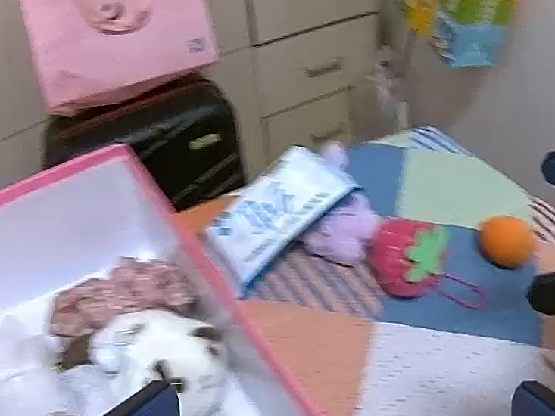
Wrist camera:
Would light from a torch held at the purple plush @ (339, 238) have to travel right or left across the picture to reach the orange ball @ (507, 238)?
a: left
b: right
b
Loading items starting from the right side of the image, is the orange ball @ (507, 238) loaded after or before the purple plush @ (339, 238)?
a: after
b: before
b
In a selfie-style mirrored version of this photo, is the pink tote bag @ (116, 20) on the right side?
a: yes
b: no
a
